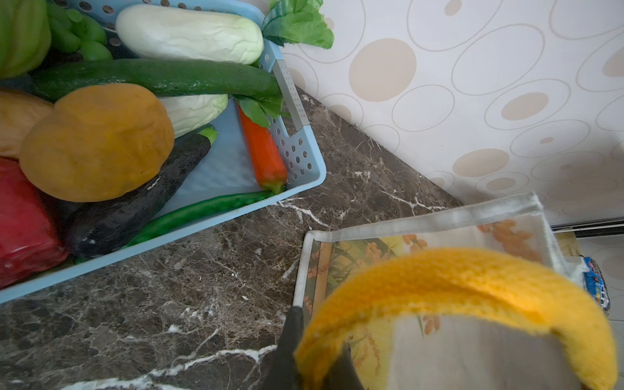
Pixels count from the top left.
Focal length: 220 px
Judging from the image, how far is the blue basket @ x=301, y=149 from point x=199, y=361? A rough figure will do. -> 23cm
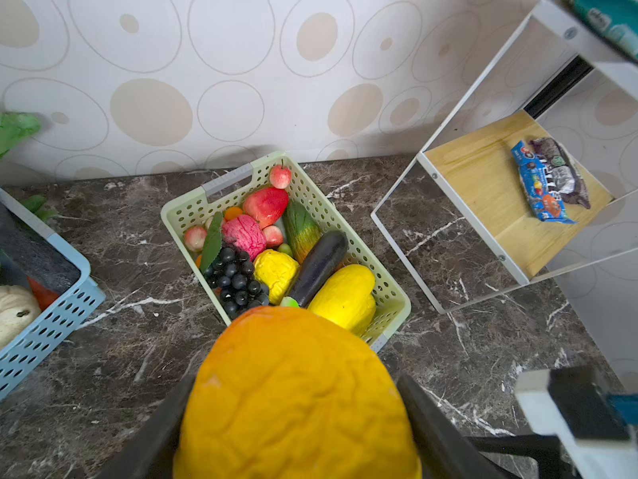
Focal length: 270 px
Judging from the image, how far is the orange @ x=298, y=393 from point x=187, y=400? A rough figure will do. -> 4cm
